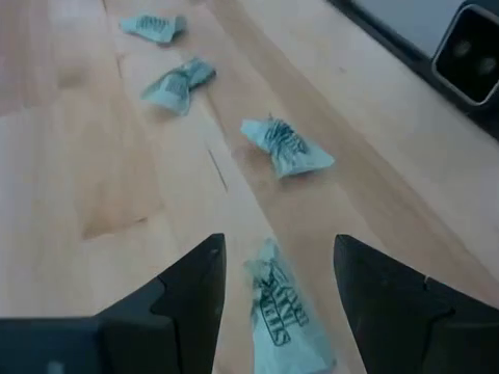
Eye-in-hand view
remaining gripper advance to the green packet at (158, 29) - 200 mm
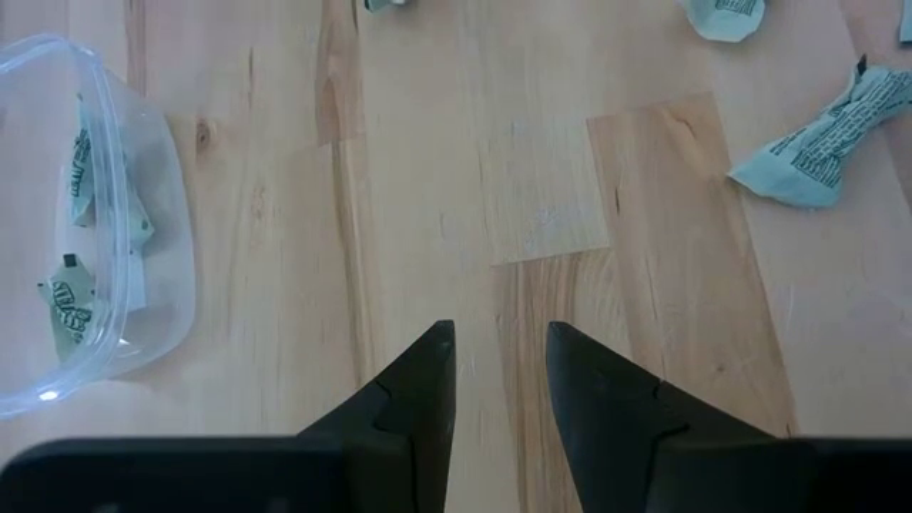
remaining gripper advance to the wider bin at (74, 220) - 113 mm
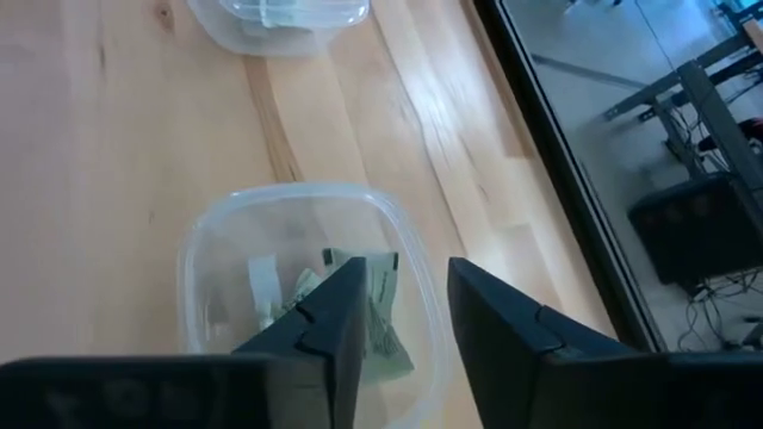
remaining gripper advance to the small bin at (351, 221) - 42 mm
